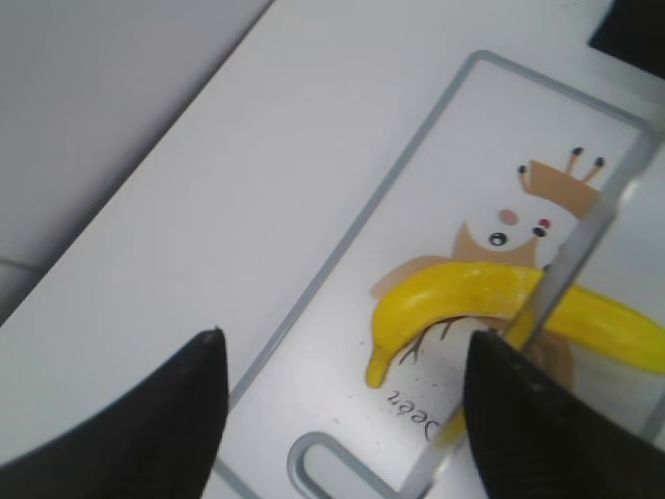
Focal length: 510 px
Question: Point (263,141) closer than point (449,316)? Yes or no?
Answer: no

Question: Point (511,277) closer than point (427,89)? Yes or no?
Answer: yes

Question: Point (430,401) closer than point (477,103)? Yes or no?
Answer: yes

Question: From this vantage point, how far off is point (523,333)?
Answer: 31.6 cm

